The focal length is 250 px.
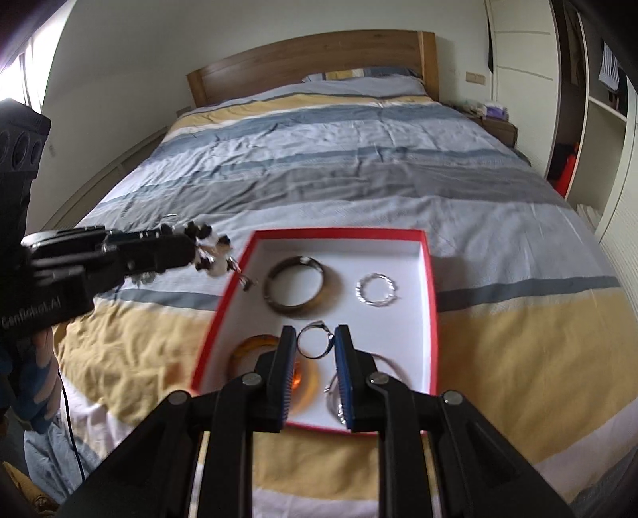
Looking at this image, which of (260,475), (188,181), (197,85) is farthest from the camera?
(197,85)

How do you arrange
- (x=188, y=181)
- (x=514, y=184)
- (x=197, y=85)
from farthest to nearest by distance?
(x=197, y=85), (x=188, y=181), (x=514, y=184)

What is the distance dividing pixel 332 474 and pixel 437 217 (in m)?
0.33

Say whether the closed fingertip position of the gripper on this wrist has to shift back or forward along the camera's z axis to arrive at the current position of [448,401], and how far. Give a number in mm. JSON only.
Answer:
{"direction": "back", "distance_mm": 67}

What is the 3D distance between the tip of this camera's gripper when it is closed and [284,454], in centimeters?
12.0

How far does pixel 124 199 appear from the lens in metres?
0.67

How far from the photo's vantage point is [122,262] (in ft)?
0.29

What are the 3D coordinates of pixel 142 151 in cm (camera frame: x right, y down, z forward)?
(-146.2, -99.2, 151.6)

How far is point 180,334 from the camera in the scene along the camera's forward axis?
25.5cm

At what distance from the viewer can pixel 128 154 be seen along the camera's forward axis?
1367 millimetres

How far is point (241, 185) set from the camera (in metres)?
0.50

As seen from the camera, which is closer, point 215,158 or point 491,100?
point 215,158

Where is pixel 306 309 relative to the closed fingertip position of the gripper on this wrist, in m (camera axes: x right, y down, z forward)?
(-0.010, 0.007, 0.126)

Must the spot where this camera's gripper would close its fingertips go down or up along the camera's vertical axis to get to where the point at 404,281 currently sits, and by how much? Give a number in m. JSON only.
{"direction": "up", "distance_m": 0.022}

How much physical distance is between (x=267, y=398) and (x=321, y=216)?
30.7cm

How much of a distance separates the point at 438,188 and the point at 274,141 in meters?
0.55

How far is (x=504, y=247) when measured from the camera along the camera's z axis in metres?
0.25

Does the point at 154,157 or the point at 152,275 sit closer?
the point at 152,275

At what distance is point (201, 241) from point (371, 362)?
0.11m

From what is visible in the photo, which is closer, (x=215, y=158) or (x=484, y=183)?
(x=484, y=183)

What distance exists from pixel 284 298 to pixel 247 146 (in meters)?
0.67

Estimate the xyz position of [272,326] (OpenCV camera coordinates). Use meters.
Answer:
(-0.045, 0.061, 0.249)

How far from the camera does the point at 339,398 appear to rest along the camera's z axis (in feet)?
0.62

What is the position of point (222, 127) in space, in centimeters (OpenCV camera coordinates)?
(-49.4, -74.5, 107.6)

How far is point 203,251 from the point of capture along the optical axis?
13.5 centimetres

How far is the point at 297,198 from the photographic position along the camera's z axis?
41.1cm

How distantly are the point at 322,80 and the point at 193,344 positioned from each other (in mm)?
1655
